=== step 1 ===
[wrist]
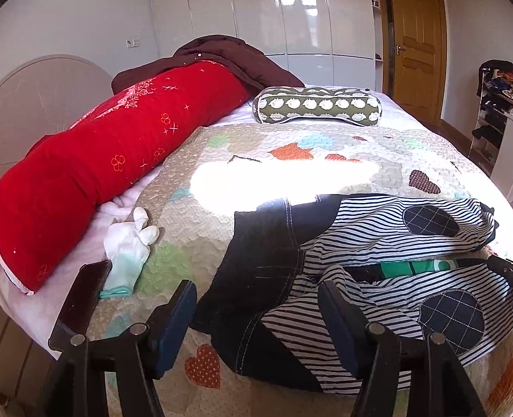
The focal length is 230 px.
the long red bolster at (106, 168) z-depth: 0.377 m
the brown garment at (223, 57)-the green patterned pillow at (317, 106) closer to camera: the green patterned pillow
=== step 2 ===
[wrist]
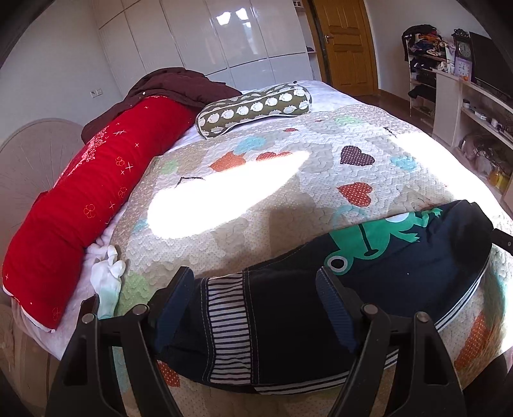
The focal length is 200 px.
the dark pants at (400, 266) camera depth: 0.175 m
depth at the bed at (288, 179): 0.356 m
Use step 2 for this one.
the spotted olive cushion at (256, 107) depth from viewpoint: 0.585 m
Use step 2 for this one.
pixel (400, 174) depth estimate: 0.287 m
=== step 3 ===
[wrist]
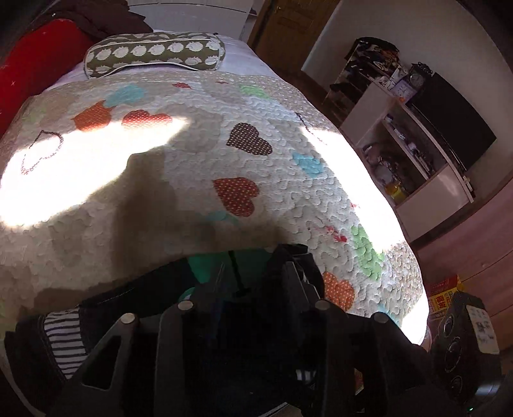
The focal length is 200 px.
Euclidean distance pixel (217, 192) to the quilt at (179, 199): 0.047 m
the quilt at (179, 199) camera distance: 0.212 m
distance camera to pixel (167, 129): 0.260 m
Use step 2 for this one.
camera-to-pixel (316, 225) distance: 0.270 m
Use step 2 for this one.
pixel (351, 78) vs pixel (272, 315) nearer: pixel (272, 315)
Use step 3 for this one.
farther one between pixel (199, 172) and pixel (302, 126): pixel (302, 126)
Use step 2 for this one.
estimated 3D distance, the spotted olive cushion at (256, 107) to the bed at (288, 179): 0.377 m
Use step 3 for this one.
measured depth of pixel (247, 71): 0.519 m
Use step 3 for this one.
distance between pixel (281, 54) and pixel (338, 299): 3.050 m
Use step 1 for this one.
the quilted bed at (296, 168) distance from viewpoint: 0.437 m
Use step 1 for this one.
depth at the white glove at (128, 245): 0.285 m
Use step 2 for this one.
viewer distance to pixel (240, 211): 0.333 m
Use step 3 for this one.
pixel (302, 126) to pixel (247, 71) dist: 0.340 m
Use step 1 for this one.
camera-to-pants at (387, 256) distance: 0.235 m
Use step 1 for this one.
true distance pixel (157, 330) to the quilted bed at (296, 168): 0.404 m
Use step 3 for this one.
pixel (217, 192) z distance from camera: 0.235 m
